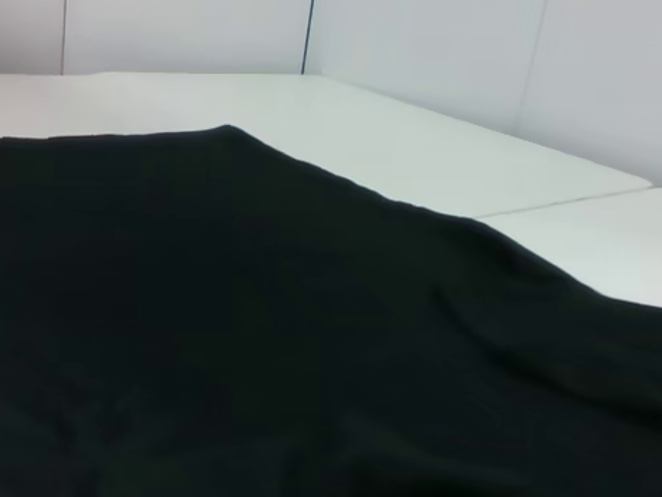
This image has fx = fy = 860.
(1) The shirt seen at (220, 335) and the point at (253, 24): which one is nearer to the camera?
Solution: shirt seen at (220, 335)
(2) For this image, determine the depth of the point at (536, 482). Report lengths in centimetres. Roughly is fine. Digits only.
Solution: 38
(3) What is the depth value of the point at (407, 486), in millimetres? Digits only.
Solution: 364
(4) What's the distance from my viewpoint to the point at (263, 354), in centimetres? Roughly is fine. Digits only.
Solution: 45
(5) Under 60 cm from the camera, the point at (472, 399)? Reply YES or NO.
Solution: YES
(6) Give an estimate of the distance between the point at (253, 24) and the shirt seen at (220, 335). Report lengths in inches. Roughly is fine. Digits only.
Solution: 35
